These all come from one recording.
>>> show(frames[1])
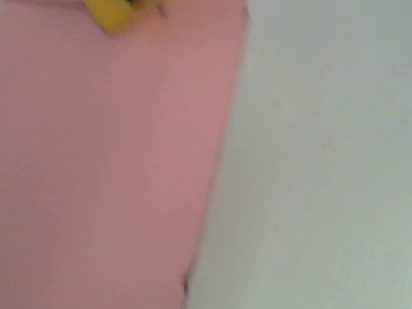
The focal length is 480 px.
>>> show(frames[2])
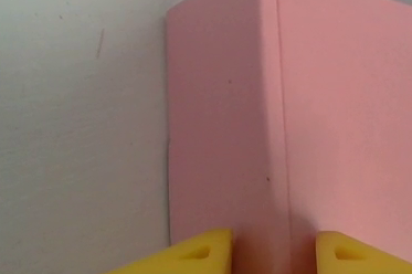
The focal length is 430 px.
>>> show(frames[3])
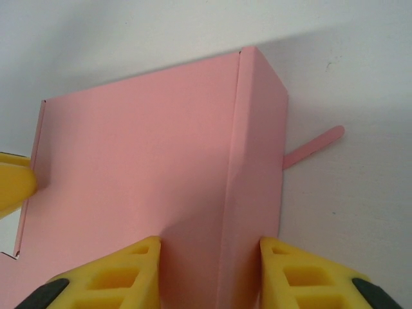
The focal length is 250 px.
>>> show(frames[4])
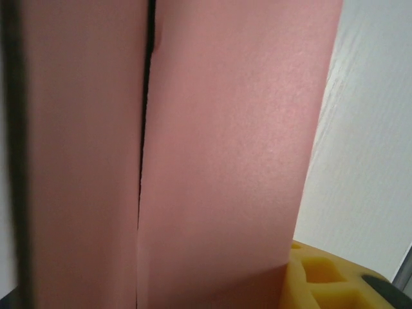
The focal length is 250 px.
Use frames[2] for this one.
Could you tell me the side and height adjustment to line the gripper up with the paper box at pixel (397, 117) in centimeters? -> Right 3.3 centimetres; up 1.3 centimetres.
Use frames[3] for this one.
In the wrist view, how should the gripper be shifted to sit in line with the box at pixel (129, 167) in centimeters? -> Left 3.4 centimetres; up 2.2 centimetres.
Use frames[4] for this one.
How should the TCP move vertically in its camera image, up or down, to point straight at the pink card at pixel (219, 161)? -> Up.
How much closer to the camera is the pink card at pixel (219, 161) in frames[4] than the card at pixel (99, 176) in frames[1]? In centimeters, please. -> 14.1 centimetres.
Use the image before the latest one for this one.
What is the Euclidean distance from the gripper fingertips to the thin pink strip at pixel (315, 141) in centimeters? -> Roughly 6.2 centimetres.
